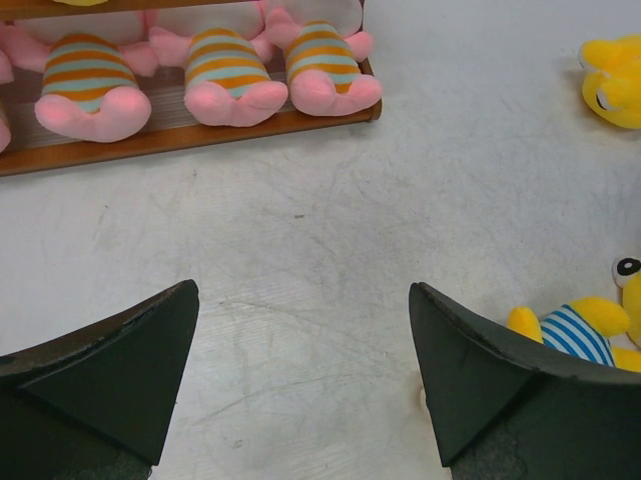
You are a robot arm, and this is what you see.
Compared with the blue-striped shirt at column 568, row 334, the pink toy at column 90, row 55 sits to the left in the photo.
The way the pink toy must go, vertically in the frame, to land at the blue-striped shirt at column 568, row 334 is down.
